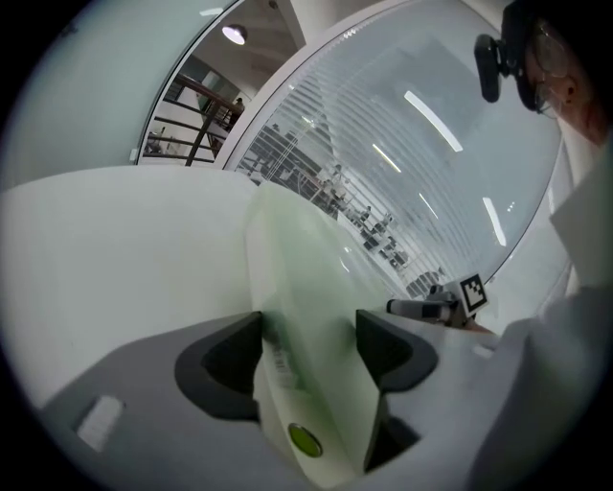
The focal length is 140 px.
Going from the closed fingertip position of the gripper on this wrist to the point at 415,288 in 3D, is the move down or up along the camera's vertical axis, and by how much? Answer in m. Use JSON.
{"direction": "down", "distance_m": 0.116}

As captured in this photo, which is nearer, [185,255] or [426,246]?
[185,255]

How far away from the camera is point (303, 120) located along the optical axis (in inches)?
14.11

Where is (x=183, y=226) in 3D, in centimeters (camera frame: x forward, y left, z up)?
(13.8, 14.7, 1.9)

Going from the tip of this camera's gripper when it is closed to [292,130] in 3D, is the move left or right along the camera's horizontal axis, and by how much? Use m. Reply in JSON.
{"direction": "left", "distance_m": 0.056}

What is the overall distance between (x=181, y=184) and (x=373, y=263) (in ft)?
1.763

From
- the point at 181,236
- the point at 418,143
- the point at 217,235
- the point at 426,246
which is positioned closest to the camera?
the point at 181,236

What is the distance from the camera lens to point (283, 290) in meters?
0.081

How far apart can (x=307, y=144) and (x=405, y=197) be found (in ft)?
1.095

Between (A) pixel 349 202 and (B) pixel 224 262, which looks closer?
(B) pixel 224 262

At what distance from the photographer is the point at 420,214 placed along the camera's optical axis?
37.9 centimetres

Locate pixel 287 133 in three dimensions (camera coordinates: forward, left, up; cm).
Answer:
(38.1, 6.3, 33.8)

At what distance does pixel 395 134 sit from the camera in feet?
1.053

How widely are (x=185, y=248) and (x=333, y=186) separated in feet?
1.300

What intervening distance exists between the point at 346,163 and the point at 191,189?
38.7 centimetres

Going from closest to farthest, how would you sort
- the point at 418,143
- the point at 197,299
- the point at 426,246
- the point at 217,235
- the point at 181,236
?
the point at 197,299 → the point at 181,236 → the point at 217,235 → the point at 418,143 → the point at 426,246

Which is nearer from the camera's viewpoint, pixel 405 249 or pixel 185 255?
pixel 185 255

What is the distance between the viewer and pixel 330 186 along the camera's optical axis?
41.5 centimetres

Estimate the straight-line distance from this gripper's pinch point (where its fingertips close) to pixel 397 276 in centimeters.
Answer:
47.0

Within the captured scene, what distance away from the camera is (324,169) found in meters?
0.401

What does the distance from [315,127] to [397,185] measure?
29.7cm

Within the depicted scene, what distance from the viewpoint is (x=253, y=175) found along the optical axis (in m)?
0.443

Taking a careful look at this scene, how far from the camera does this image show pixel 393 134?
32.2cm

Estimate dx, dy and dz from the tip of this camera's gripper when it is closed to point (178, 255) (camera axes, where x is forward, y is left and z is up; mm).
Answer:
(3, 135, 41)

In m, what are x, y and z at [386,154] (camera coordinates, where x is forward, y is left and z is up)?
(0.348, -0.226, 0.255)

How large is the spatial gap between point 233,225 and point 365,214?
0.365 meters

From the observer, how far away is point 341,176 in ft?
1.310
